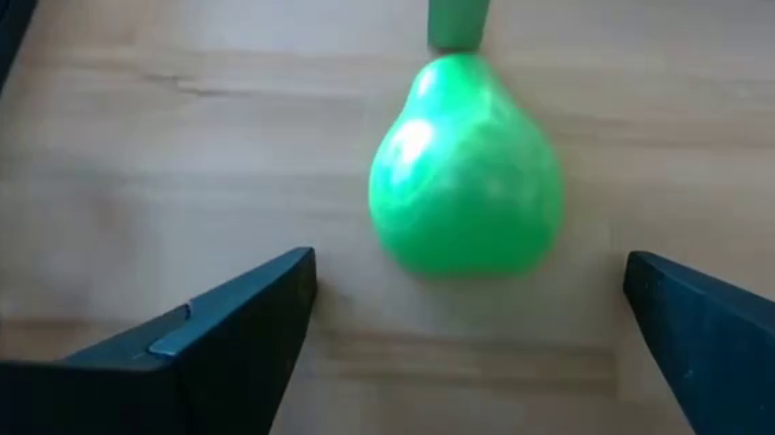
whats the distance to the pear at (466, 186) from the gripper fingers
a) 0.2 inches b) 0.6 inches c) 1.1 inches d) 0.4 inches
c
